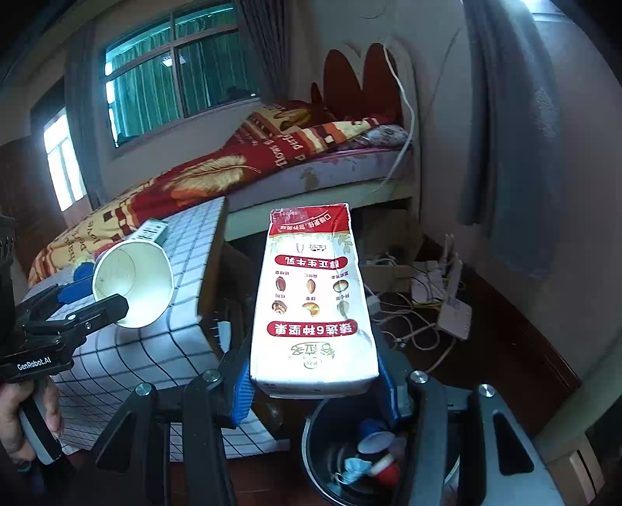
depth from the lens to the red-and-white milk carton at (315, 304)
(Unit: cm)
10.6 centimeters

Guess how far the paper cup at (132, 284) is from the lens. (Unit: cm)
14.4 centimeters

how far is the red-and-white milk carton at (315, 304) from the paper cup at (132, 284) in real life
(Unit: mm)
144 millimeters

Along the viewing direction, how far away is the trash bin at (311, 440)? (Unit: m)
0.279 meters

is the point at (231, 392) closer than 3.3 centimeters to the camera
Nope

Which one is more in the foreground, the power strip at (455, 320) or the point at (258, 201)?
The power strip at (455, 320)

